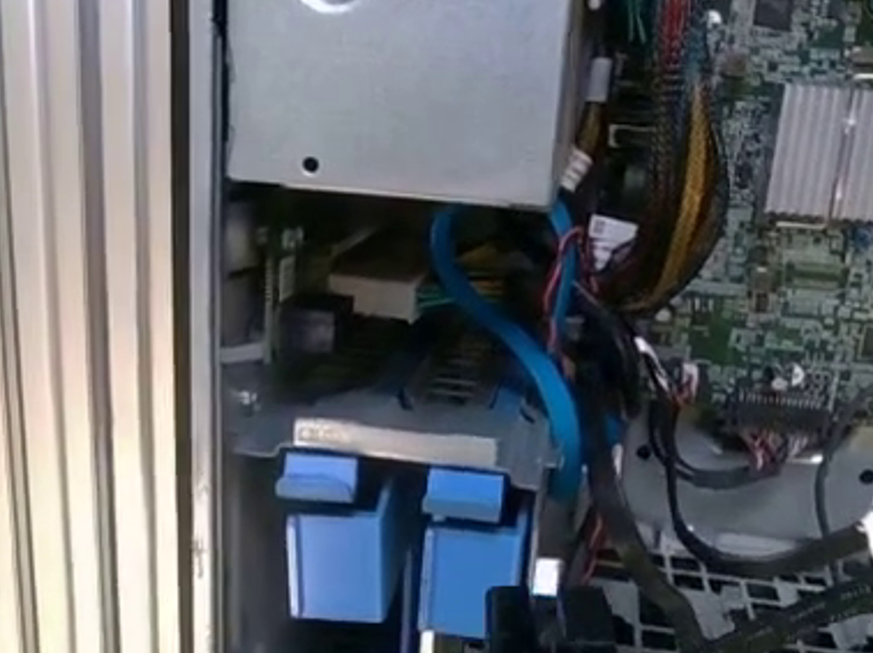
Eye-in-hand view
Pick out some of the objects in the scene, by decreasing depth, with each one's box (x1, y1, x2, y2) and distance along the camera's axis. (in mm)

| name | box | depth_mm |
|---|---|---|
| black cable | [647, 395, 785, 491] | 326 |
| black cable | [573, 279, 644, 418] | 240 |

